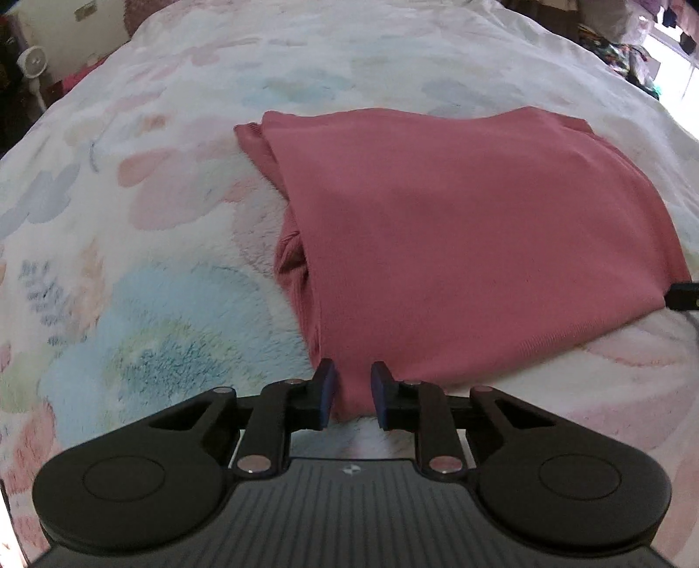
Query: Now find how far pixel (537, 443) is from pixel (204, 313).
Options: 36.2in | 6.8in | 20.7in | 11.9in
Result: 6.8in
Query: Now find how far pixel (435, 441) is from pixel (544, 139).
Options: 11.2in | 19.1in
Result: 11.2in
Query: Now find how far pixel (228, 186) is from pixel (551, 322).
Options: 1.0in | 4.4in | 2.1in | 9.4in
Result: 9.4in
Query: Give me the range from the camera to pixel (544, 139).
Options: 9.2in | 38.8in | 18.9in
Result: 9.2in
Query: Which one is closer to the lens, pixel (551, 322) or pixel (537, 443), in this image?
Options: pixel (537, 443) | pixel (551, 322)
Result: pixel (537, 443)
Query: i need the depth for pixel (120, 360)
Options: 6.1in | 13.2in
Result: 6.1in
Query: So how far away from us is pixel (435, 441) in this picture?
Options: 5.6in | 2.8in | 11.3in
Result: 2.8in
